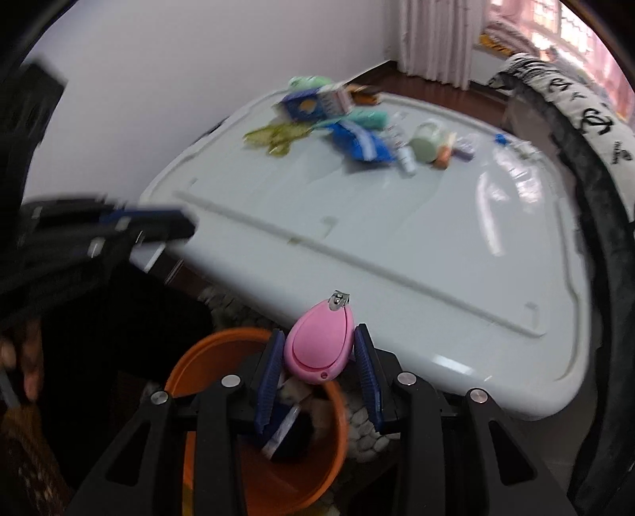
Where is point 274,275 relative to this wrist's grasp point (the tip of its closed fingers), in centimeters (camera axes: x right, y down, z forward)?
(-4.2, -3.7, 8.7)

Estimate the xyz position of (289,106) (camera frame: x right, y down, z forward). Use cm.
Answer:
(-4.8, -26.8, 31.8)

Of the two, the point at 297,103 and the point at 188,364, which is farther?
the point at 297,103

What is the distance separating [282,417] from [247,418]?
0.405 m

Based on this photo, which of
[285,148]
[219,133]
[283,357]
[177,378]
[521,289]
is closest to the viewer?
[283,357]

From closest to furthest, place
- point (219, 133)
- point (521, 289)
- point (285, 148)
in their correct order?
point (521, 289)
point (285, 148)
point (219, 133)

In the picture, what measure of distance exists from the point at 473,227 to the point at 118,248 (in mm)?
292

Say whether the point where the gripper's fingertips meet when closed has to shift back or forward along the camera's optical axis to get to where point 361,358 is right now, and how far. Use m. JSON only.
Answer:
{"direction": "back", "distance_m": 0.031}

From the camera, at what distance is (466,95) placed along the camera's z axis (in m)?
1.209

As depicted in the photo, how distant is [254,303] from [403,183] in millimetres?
211

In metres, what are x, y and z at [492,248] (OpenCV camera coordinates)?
(0.179, -0.029, 0.206)

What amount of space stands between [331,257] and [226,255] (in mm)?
105

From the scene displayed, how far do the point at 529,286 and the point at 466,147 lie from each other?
0.211 m

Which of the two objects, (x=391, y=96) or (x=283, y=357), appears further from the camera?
(x=391, y=96)

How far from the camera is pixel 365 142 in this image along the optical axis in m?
0.260

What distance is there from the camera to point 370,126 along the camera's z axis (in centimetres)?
31.6

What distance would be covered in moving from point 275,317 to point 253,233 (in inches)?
3.61

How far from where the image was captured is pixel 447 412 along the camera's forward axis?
0.063 meters

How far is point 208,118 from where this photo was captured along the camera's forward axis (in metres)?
0.568

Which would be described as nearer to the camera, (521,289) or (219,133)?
(521,289)

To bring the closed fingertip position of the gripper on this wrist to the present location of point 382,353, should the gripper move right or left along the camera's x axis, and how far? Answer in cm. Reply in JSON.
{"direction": "right", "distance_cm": 2.5}

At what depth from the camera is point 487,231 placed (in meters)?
0.217

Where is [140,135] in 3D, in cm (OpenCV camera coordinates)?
(-45.4, -35.6, 41.3)

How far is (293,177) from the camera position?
0.282m

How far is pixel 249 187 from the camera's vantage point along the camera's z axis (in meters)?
0.283

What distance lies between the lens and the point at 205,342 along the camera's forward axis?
0.275 m

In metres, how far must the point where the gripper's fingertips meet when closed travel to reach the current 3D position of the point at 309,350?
0.017
